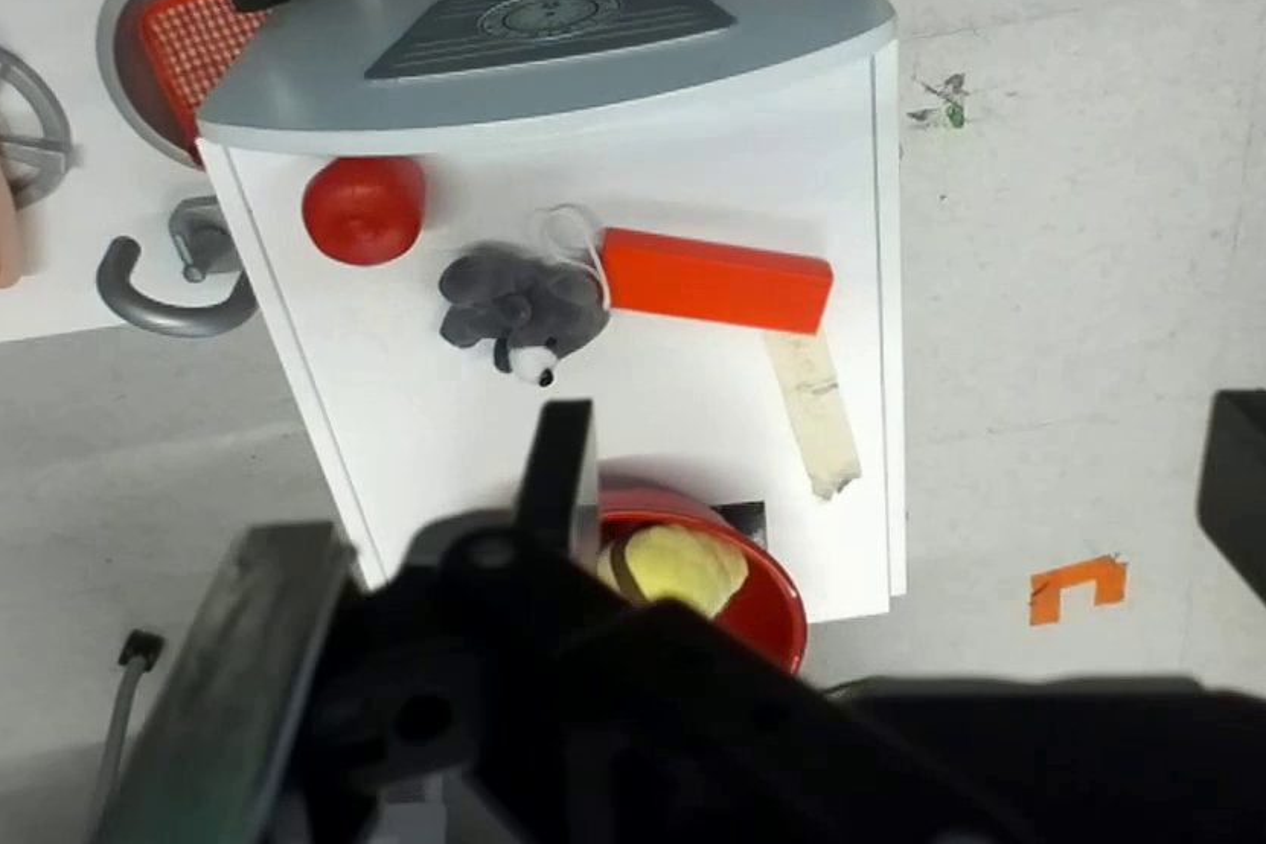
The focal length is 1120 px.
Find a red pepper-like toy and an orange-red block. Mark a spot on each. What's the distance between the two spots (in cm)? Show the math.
Red pepper-like toy: at (363, 212), depth ≈ 37.6 cm
Orange-red block: at (718, 282), depth ≈ 43.3 cm
Offset across the image ≈ 12.2 cm
Depth offset = 43.3 − 37.6 = 5.7 cm
Straight-line distance = √(offset across the image² + depth offset²) = √(12.2² + 5.7²) = 13.5 cm
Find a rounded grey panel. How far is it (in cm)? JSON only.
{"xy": [584, 61], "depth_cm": 39.5}
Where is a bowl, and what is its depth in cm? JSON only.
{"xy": [773, 620], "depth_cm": 49.4}
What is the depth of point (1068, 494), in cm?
163.4
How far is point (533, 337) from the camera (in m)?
0.41
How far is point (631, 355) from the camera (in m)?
0.47
